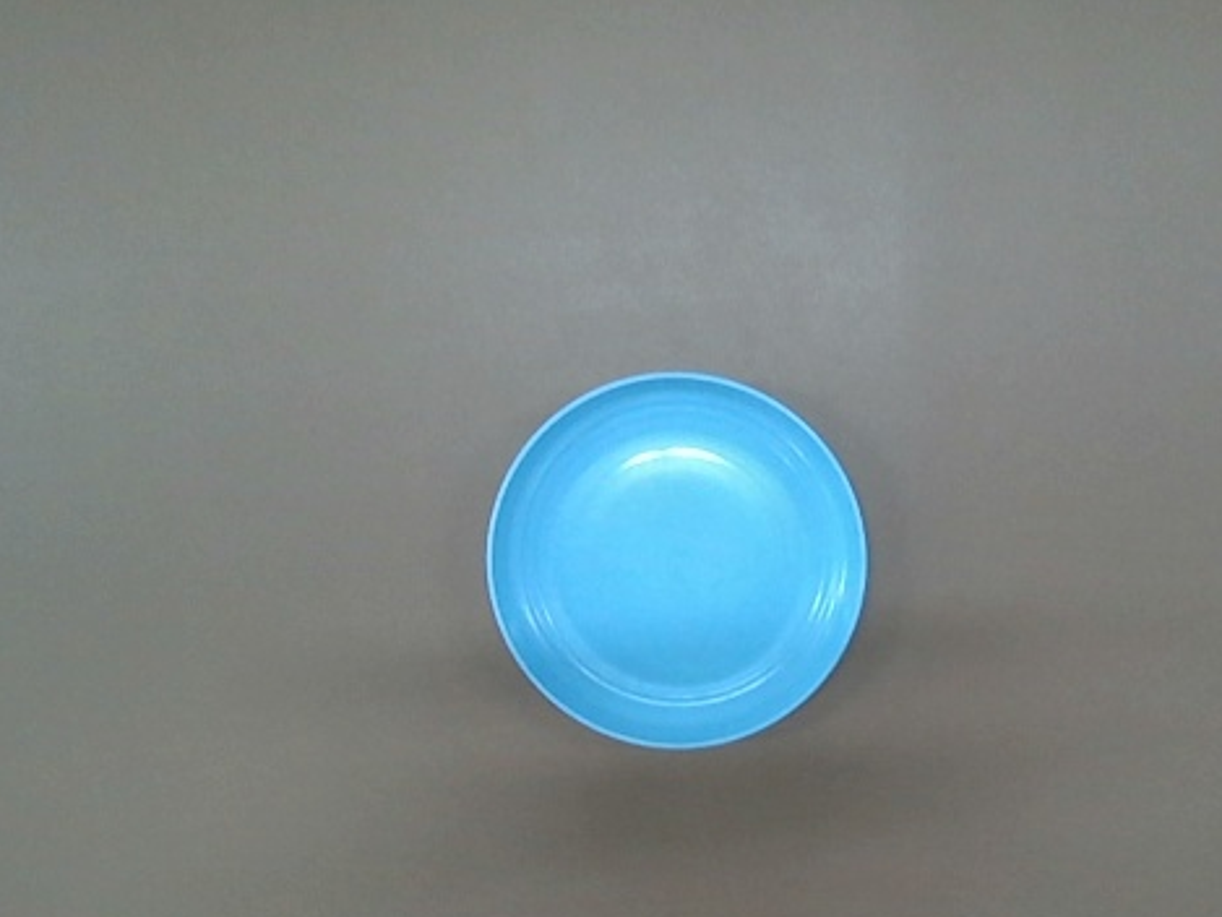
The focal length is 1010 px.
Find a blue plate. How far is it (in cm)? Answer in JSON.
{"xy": [678, 561], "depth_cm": 54.3}
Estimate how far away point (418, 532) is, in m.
0.545
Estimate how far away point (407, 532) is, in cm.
54.5
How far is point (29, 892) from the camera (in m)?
0.576
